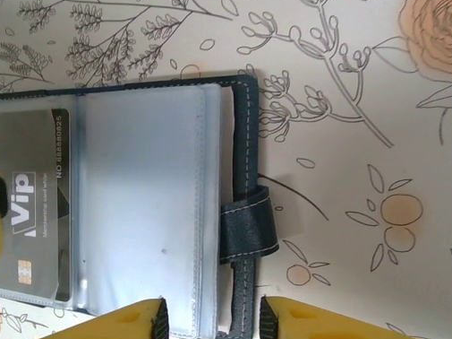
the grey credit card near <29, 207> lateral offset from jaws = 3.3 inches to the left
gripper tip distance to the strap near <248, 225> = 1.6 inches
